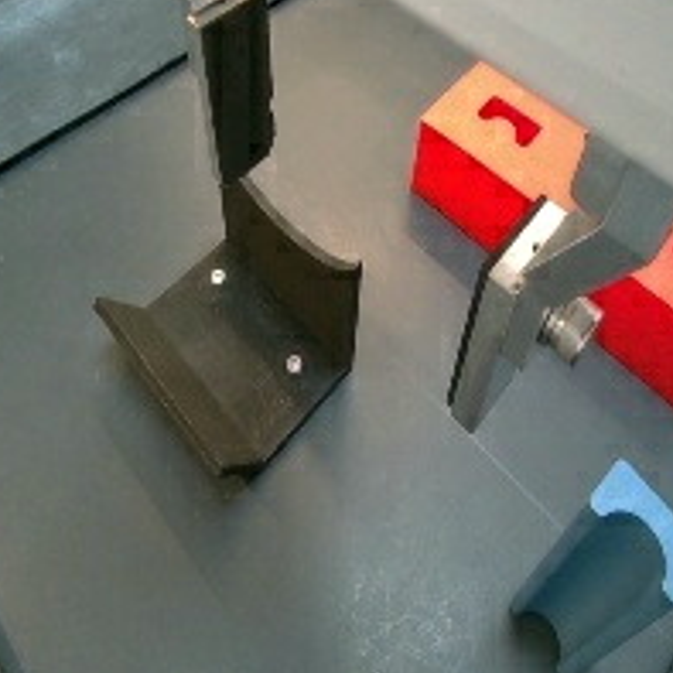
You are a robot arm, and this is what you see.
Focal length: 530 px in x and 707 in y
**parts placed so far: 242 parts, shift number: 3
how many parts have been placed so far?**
242 parts

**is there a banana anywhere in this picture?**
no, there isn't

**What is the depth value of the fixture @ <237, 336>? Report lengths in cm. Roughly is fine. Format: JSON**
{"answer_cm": 35}

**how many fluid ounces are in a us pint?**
16 fluid ounces

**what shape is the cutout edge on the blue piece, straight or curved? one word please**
curved

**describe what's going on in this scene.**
a black cradle-like holder is fixed to a dull grey surface, with metal gripper fingers reaching in from the top and right. a red block with a lighter orange-looking top sits at the upper right, and a blue piece with a curved cutout is at the lower right.

